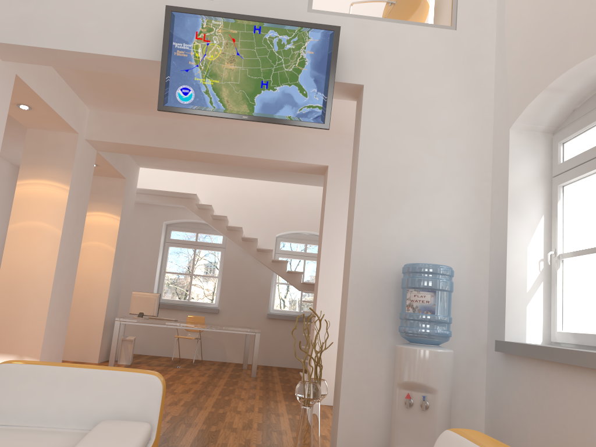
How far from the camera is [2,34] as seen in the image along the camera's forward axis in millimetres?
4214

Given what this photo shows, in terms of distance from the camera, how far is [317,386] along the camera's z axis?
12.8 ft

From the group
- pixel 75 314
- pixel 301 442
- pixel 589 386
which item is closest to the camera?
pixel 589 386

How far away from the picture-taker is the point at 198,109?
13.6ft

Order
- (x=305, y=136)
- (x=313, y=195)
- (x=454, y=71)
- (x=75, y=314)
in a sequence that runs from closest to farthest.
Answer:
(x=454, y=71) → (x=305, y=136) → (x=75, y=314) → (x=313, y=195)

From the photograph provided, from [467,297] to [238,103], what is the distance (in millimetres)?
2388

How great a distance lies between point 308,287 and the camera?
383 inches

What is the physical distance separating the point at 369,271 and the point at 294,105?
4.81ft

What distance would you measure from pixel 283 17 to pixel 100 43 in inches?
60.5

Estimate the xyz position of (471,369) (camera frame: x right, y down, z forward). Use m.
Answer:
(1.34, 1.13, 4.00)

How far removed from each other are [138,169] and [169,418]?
18.4 ft

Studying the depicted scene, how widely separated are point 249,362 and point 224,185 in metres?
3.59

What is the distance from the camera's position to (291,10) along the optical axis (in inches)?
174

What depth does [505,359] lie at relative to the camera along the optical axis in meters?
3.71

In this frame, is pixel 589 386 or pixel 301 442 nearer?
pixel 589 386

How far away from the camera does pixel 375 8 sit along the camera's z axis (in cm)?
449

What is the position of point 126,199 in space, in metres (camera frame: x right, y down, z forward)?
(-2.90, -0.40, 8.70)

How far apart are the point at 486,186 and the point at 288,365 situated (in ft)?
22.5

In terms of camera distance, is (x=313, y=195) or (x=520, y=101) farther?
(x=313, y=195)

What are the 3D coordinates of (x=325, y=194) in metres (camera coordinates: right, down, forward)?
(0.36, -0.38, 6.82)

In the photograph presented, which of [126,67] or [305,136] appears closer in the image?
[126,67]

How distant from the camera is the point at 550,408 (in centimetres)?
308

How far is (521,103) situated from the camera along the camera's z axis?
3.87 m
